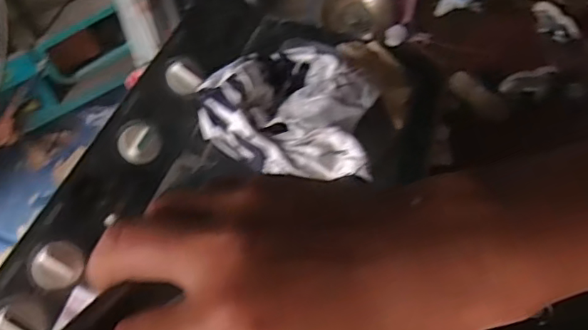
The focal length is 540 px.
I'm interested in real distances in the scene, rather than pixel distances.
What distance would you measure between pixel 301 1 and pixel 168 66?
4.637 ft

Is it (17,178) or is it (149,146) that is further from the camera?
(17,178)

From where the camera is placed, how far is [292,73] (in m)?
0.920

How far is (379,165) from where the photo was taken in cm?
96.6

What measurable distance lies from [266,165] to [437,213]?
0.656 metres

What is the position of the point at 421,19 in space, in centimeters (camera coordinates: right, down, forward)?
(51.5, -58.8, 219.9)

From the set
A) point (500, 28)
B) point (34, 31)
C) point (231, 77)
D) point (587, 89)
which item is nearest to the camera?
point (231, 77)

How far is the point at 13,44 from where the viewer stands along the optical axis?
1560 mm

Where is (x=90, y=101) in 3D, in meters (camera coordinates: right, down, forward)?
(-0.723, -0.225, 1.906)

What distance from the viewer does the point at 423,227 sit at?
0.186 metres

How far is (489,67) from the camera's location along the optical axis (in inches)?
75.20

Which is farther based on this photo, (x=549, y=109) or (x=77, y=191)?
(x=549, y=109)

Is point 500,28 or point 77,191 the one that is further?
point 500,28

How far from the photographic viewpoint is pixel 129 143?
2.744 ft

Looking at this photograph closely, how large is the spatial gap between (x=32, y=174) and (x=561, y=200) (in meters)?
1.960

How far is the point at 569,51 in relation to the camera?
1.949m

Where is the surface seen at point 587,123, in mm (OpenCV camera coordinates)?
(930, -131, 1742)

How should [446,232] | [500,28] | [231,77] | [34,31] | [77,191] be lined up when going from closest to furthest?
[446,232] < [77,191] < [231,77] < [34,31] < [500,28]

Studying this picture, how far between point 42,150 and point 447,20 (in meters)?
1.601

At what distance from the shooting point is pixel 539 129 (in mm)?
1883

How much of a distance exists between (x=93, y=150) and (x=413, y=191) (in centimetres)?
70.3

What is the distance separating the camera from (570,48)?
6.406 feet

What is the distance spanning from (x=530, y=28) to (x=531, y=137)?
0.418 m
